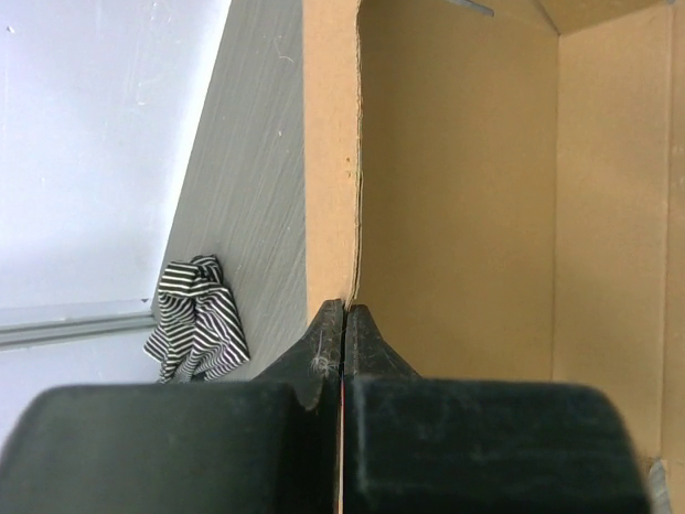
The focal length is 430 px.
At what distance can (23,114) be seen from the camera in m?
0.557

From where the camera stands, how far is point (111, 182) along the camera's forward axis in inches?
26.63

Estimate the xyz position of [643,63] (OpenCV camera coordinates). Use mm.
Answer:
(167, -107, 236)

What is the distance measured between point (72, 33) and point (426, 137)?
538 mm

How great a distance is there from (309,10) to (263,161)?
0.377 meters

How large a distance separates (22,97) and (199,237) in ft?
0.925

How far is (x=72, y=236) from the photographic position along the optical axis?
2.285 feet

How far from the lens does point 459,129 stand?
0.753 feet

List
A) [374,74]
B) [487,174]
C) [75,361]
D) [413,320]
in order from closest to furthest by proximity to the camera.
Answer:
[374,74], [413,320], [487,174], [75,361]

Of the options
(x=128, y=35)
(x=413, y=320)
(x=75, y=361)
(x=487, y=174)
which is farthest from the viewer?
(x=75, y=361)

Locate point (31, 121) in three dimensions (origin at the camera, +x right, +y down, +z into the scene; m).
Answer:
(-0.409, -0.178, 0.567)

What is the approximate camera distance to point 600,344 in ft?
0.855

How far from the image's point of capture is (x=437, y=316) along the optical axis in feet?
0.757

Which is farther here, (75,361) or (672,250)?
(75,361)

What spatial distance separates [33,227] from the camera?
0.654 metres

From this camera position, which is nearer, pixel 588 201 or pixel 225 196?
pixel 588 201

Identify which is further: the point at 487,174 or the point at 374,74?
the point at 487,174

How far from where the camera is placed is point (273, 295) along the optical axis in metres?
0.526

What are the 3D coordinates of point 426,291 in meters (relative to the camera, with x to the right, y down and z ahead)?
(0.044, 0.018, 0.225)

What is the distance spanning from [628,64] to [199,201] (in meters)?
0.577

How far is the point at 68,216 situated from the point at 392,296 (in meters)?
0.652

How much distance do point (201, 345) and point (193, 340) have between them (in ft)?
0.047

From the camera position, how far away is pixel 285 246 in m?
0.505
